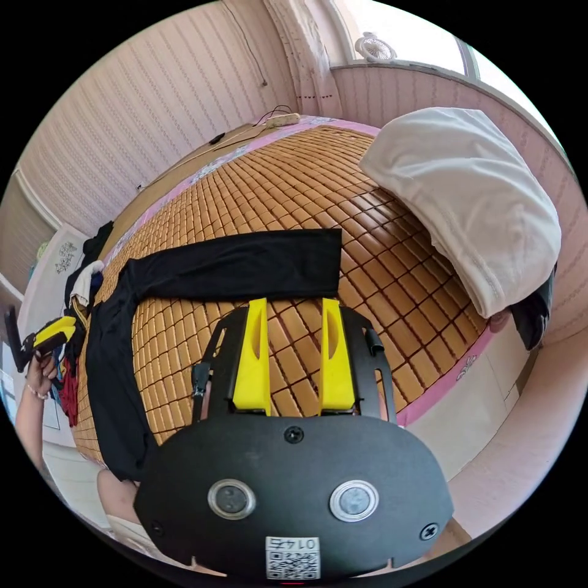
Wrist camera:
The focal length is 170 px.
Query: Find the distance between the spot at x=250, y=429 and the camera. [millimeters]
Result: Roughly 44 millimeters
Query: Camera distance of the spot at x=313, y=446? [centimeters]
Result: Roughly 4.0 centimeters
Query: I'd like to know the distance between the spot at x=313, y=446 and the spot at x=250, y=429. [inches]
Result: Roughly 0.8 inches
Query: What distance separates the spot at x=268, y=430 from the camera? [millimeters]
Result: Roughly 44 millimeters
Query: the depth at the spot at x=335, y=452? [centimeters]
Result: Roughly 3.8 centimeters
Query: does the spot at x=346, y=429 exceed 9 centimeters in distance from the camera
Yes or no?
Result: No
